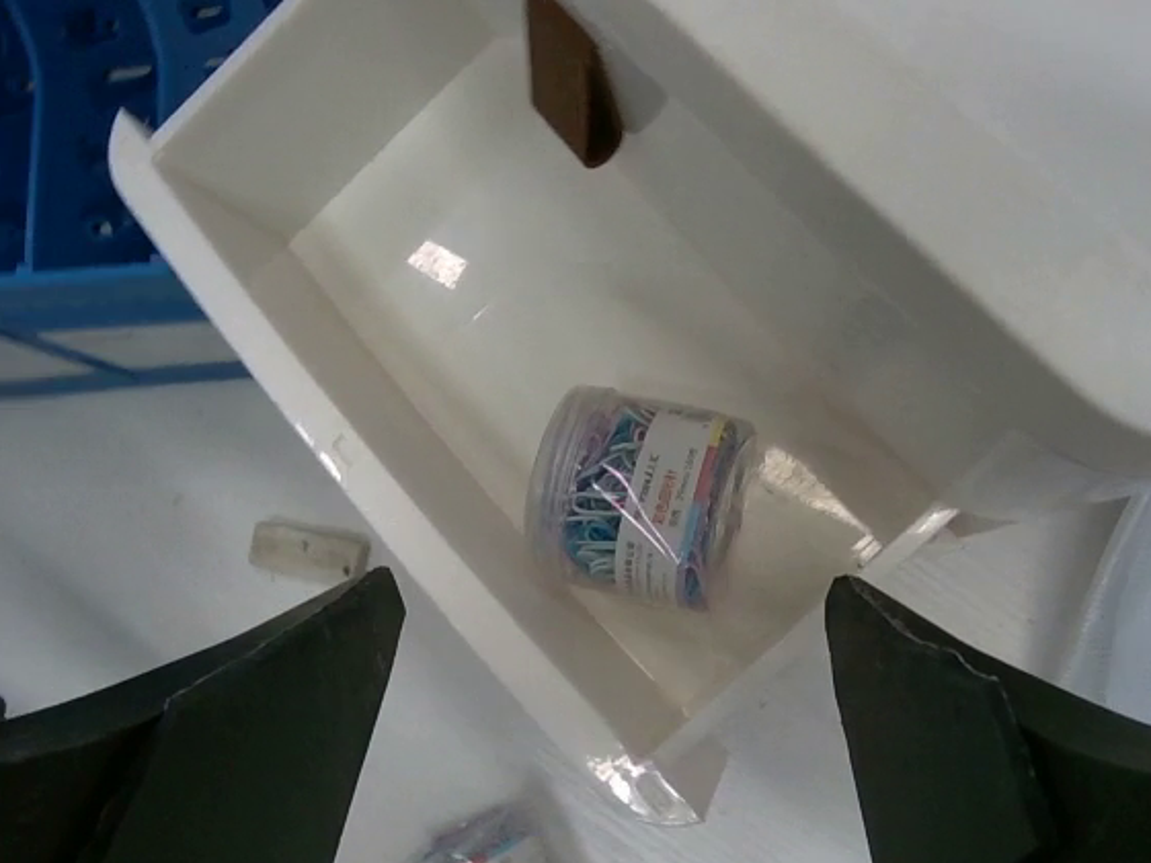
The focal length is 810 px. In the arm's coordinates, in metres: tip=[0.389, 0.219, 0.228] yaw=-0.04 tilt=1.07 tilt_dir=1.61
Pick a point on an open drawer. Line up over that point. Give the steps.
Open drawer: at (409, 482)
Where the gripper would land: (660, 611)
Error right in the image ≈ -0.069 m
Error up in the image ≈ 0.035 m
Image right, in the arm's axes = (cos(yaw), sin(yaw)) = (cos(-0.04), sin(-0.04)) = (0.999, -0.040)
Image up, in the arm's axes = (-sin(yaw), cos(yaw)) = (0.040, 0.999)
Move = error right × image right + error up × image up = -0.069 × (0.999, -0.040) + 0.035 × (0.040, 0.999) = (-0.068, 0.038) m
Target = tip + move = (0.389, 0.219) + (-0.068, 0.038) = (0.321, 0.257) m
Length of the move = √((-0.068)² + 0.038²) = 0.078 m
Lined up before moving (within 0.02 m)? 0.078 ≥ 0.02, so no
